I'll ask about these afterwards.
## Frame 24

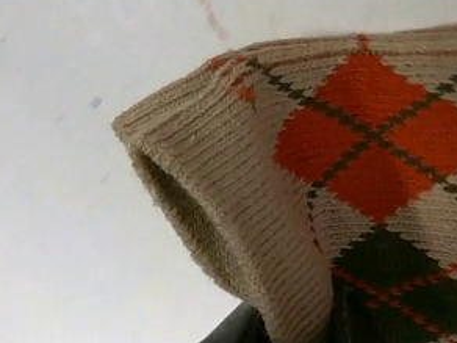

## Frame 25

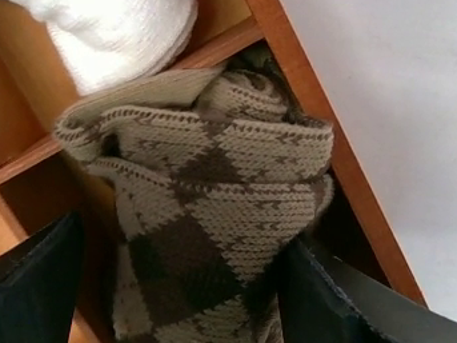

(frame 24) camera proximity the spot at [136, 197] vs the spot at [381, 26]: The spot at [381, 26].
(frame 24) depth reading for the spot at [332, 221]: 0.137 m.
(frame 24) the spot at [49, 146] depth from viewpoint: 0.186 m.
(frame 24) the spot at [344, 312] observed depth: 0.121 m.
